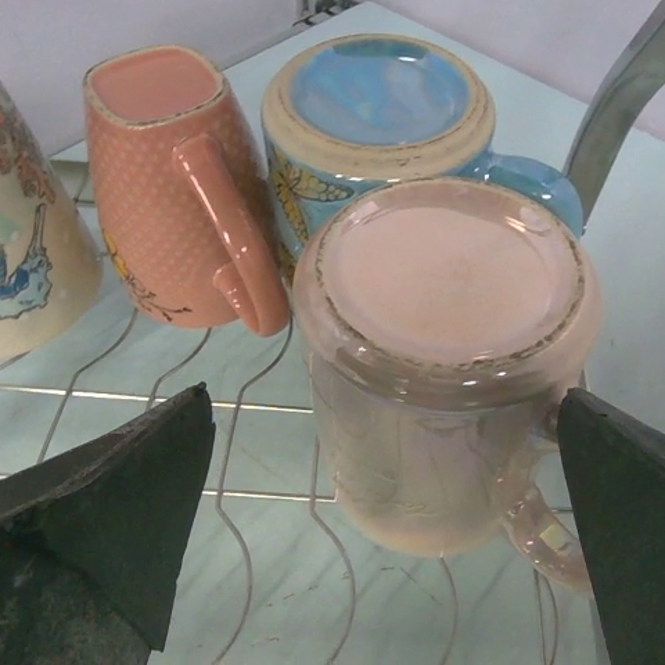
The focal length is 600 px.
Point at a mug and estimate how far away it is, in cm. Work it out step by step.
Position in the image: (183, 197)
Endpoints: (156, 48), (205, 326)
Apparent size = √((205 − 156)² + (326 − 48)²) = 282 px
Actual size ≈ 11.8 cm
Distance from the camera = focal length × actual size / apparent size = 600 × 11.8 / 282 = 25.1 cm
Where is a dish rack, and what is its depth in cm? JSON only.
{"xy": [297, 595], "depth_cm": 22.0}
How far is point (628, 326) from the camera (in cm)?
36.5
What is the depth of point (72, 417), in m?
0.257
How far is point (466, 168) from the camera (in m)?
0.201
